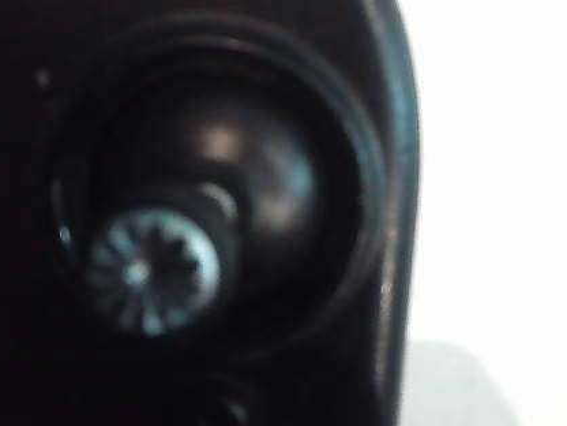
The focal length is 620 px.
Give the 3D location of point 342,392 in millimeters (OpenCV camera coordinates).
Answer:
(6, 19, 66)

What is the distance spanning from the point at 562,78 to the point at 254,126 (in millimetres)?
55

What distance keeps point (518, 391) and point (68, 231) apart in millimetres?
84

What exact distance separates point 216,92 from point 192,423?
34mm

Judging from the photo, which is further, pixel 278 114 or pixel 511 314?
pixel 511 314

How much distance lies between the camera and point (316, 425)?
2.61 inches

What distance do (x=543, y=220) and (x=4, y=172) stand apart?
78 millimetres

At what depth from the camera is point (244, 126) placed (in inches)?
2.40

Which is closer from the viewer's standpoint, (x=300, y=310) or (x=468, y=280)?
(x=300, y=310)

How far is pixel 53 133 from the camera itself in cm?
6.1

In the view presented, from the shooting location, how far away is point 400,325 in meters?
0.065

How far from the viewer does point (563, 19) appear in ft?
0.291

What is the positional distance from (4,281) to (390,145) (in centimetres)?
4.2

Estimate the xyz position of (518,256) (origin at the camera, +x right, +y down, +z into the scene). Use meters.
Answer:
(0.038, 0.007, 0.101)

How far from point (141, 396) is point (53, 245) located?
0.018 metres

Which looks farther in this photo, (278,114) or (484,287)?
(484,287)

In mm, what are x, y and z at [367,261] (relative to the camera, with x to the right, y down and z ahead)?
(8, 5, 62)

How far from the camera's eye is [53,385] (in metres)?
0.067

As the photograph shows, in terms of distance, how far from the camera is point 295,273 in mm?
64

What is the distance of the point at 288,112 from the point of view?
6.0 centimetres

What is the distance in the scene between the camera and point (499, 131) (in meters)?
0.095
